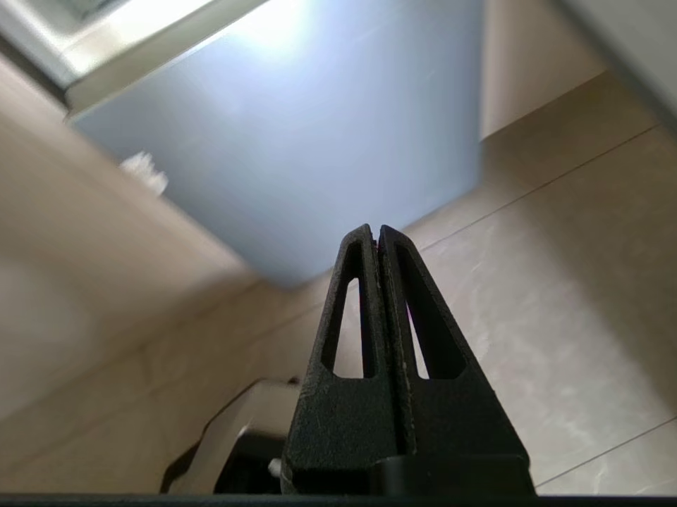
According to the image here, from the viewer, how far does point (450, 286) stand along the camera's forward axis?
3.943ft

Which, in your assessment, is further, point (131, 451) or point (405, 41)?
point (131, 451)

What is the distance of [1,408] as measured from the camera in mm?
1293

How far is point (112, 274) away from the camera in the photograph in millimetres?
1006

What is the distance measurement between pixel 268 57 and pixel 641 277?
3.306 feet

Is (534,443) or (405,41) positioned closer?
(405,41)

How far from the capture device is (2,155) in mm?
675

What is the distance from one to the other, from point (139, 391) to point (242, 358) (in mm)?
321

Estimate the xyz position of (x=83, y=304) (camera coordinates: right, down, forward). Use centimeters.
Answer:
(-59.2, 11.8, 105.4)

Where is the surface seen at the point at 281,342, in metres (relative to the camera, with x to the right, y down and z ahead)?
(-0.155, 0.241, 1.248)

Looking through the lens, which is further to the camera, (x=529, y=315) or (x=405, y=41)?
(x=529, y=315)

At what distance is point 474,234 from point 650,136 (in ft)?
1.741

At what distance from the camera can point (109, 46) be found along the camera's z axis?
59.5cm

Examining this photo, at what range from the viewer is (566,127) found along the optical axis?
50.17 inches

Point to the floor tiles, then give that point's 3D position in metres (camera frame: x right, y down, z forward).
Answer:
[555, 281], at (0.544, 0.069, 1.143)

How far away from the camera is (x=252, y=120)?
70.9 cm

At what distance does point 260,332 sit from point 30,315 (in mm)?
543

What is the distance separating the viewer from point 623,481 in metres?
0.970
